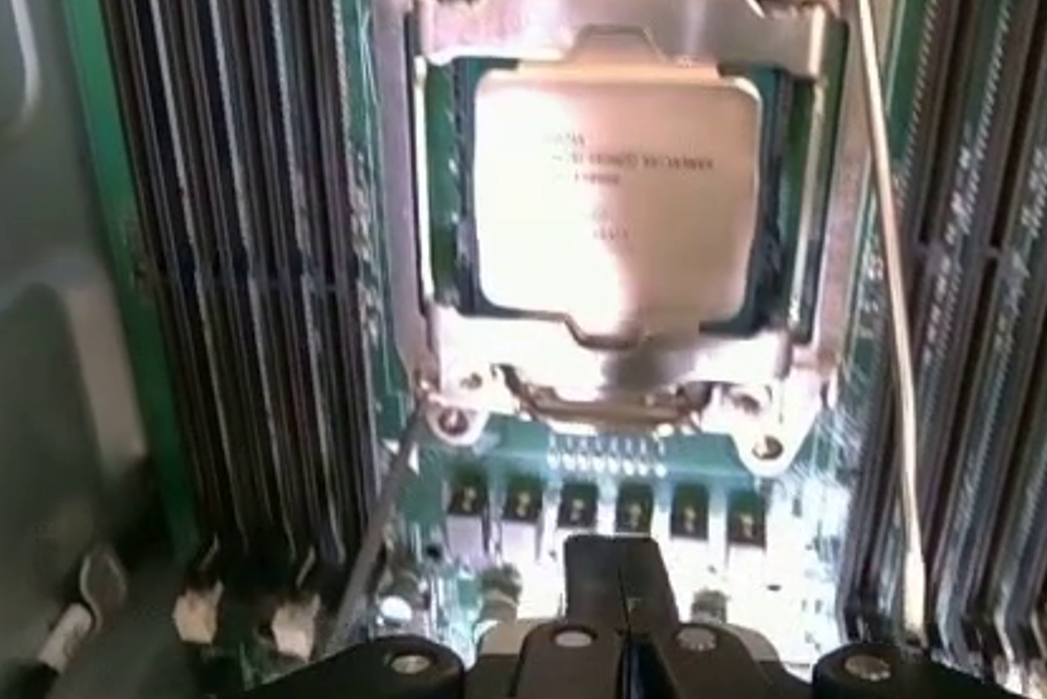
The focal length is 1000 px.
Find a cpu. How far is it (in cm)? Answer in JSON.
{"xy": [609, 193], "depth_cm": 15.3}
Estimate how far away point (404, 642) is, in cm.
10.8
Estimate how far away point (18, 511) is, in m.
0.169
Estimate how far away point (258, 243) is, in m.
0.172
